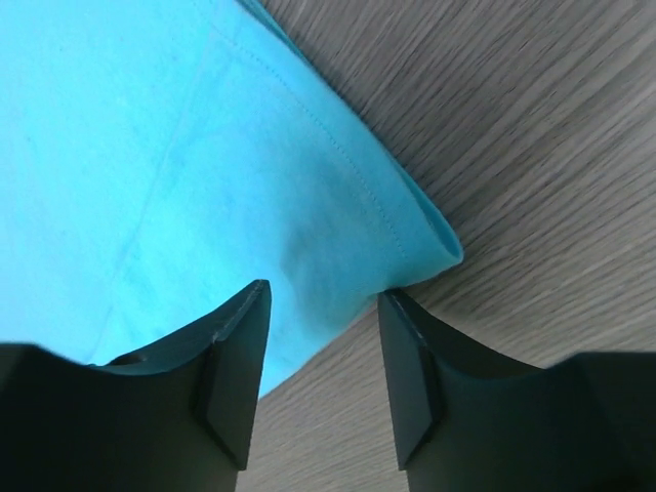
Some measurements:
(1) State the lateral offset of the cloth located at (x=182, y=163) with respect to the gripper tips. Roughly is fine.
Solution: left 6 cm
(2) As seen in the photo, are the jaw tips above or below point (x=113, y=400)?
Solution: above
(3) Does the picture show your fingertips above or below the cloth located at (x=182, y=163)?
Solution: below
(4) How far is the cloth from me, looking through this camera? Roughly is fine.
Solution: ~18 cm
